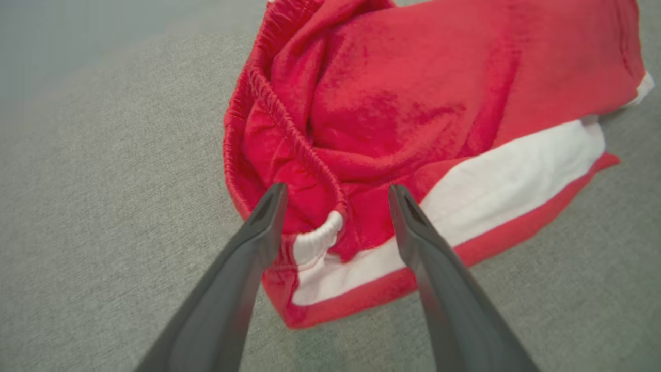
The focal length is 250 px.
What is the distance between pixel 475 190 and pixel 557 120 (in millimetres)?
63

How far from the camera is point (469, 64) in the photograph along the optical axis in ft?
0.416

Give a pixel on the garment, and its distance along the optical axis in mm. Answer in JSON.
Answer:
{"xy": [439, 88], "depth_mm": 123}

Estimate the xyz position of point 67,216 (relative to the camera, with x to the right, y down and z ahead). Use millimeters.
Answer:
(-178, 27, 163)

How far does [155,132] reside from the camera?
18.8 centimetres

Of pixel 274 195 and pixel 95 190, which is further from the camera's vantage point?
pixel 95 190

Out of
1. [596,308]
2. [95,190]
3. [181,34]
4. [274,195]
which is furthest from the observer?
[181,34]

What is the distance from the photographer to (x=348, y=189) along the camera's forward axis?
5.01 inches

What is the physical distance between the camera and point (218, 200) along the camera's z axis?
0.154m

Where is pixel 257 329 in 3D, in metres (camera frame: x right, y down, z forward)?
(-0.036, 0.076, 0.122)

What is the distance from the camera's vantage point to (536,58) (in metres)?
0.127

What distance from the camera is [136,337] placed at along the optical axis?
0.412ft

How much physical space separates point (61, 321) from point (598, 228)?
0.997 feet

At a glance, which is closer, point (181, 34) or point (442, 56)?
point (442, 56)

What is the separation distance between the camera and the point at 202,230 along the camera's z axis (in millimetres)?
147

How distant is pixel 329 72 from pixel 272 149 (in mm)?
50

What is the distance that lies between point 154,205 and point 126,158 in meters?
0.052

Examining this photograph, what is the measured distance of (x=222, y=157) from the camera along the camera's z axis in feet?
0.553
